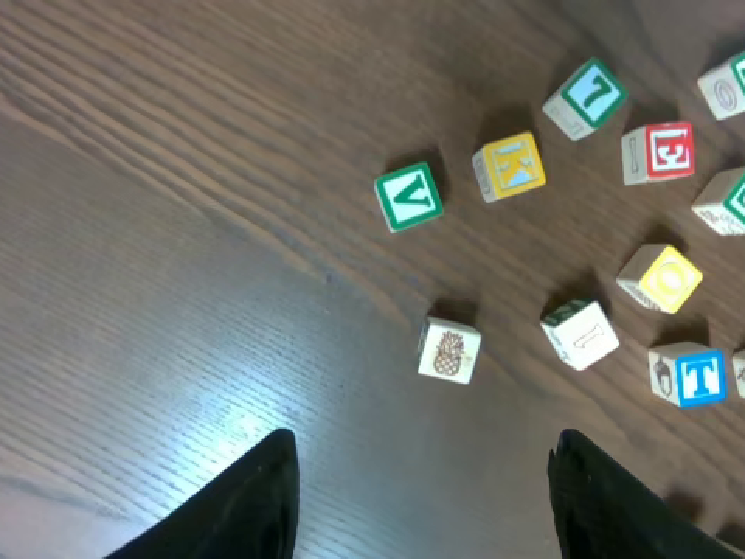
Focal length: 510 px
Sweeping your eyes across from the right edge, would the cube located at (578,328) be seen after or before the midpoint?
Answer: Before
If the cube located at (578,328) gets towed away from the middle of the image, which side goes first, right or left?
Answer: Right
